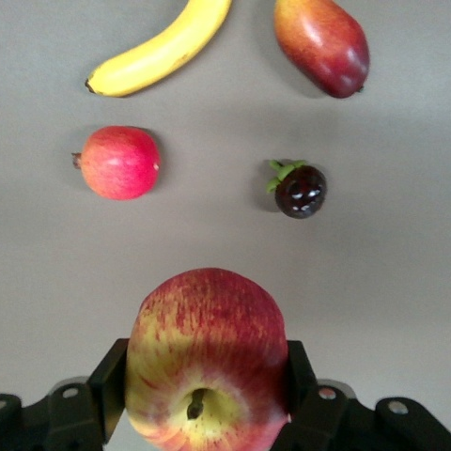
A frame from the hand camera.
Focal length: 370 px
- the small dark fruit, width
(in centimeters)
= 6.5
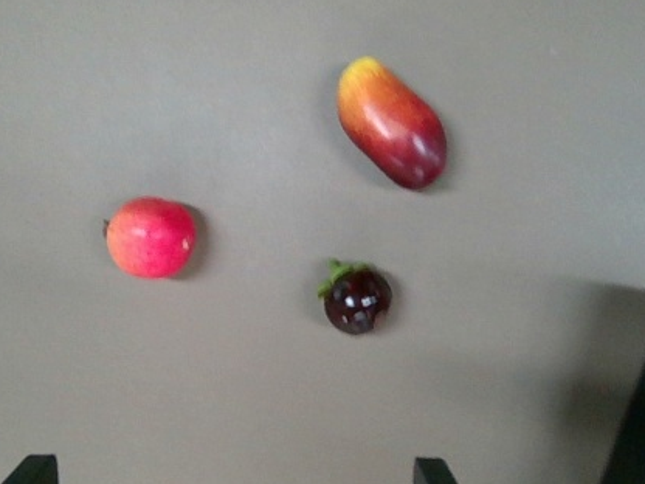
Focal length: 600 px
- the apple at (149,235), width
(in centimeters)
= 7.9
